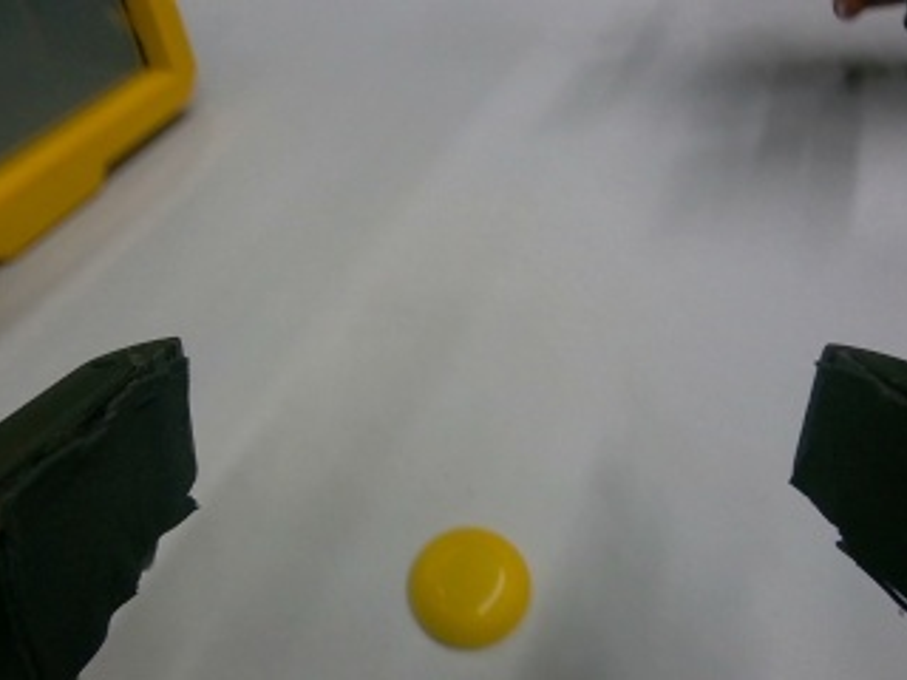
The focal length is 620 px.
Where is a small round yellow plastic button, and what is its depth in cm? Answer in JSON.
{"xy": [469, 585], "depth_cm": 14.7}
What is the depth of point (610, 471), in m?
0.171
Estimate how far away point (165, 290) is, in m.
0.224
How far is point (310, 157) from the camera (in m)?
0.278
